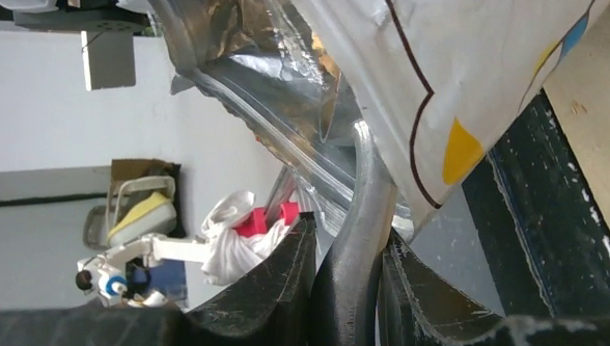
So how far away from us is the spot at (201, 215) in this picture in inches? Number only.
97.8
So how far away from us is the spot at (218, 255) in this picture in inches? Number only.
38.6
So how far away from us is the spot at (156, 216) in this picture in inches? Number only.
91.5
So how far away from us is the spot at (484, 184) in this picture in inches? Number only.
13.9
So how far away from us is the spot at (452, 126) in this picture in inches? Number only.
5.2
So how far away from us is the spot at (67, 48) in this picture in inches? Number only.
107.0
